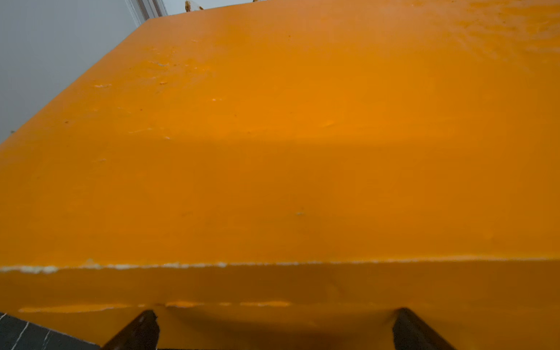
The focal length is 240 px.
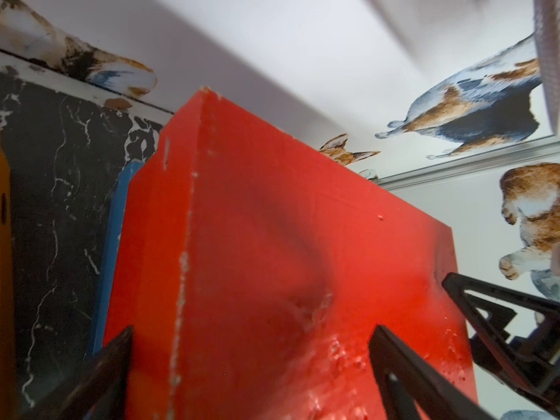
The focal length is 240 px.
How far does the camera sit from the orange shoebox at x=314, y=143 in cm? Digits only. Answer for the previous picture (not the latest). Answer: 9.4
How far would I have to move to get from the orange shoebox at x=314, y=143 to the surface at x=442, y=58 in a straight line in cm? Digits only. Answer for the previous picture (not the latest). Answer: 8.4
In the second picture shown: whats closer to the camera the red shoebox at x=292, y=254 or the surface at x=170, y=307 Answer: surface at x=170, y=307
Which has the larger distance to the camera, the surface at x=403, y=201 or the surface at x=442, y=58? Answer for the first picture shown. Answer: surface at x=442, y=58
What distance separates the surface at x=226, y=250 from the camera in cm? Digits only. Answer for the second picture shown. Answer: 7.9
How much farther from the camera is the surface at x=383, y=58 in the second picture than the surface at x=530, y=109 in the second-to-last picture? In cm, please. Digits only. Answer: 20.1
